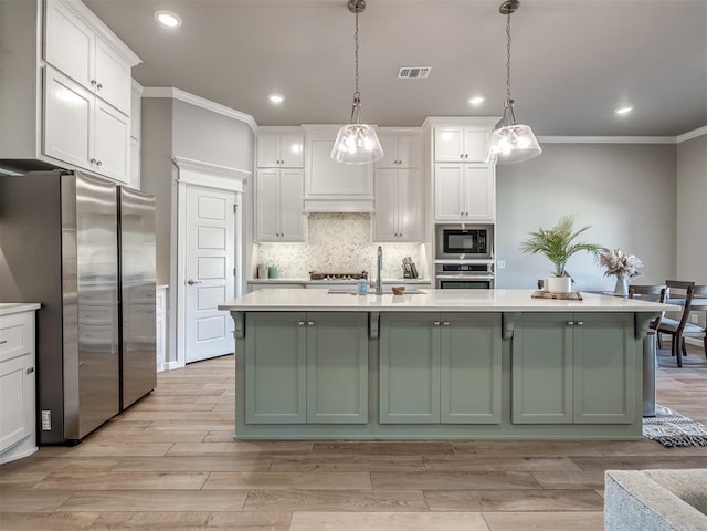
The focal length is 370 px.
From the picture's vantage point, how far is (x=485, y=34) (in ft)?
9.89

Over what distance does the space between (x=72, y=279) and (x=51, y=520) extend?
131 cm

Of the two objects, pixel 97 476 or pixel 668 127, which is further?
pixel 668 127

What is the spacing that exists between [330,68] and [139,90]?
6.86 feet

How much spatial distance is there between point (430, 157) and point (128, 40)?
333 cm

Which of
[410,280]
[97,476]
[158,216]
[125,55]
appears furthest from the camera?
[410,280]

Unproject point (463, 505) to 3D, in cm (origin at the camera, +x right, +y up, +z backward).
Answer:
(54, -117, -182)

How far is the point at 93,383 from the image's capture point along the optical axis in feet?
8.21

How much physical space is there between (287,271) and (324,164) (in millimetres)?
1602

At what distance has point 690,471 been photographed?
0.88 meters

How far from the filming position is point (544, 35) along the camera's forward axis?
303 cm

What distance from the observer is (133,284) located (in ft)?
9.75

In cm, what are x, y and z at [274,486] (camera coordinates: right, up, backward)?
(-42, -116, -196)

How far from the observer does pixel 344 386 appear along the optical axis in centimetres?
244

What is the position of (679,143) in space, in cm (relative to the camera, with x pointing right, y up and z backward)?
(473, 177, -538)

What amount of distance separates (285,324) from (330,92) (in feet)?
9.15

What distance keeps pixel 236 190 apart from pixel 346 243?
1.66m

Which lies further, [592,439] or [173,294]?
[173,294]

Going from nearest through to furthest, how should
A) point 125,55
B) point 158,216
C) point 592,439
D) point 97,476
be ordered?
1. point 97,476
2. point 592,439
3. point 125,55
4. point 158,216

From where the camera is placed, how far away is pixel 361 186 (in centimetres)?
501

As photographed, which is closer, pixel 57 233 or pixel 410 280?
pixel 57 233

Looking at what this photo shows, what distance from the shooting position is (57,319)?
2.33 metres

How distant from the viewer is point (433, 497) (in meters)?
1.87
